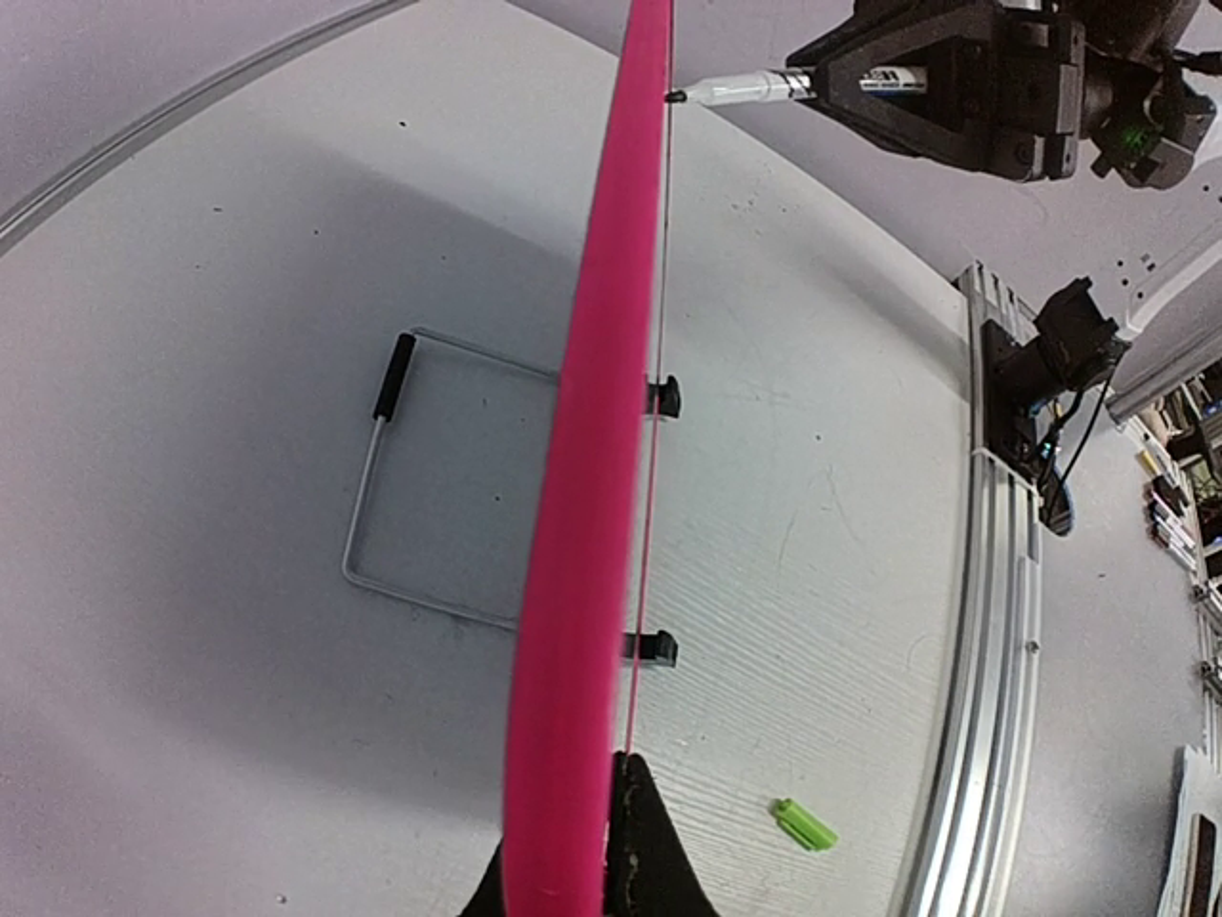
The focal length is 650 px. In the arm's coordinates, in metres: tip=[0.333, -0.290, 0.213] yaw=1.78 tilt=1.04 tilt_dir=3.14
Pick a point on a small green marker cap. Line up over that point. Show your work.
Small green marker cap: at (791, 816)
Spot straight below the gripper: (439, 792)
Error right in the picture ≈ 0.188 m
Error up in the picture ≈ -0.014 m
Picture right, in the arm's axes = (cos(yaw), sin(yaw)) = (cos(1.78), sin(1.78)) = (-0.208, 0.978)
Picture up, in the arm's axes = (-sin(yaw), cos(yaw)) = (-0.978, -0.208)
Move = error right × picture right + error up × picture up = 0.188 × (-0.208, 0.978) + (-0.014) × (-0.978, -0.208) = (-0.025, 0.187) m
Goal = tip + move = (0.333, -0.290) + (-0.025, 0.187) = (0.308, -0.103) m
Distance to move = √((-0.025)² + 0.187²) = 0.189 m
Lined up before the move (within 0.02 m)? 0.189 ≥ 0.02, so no
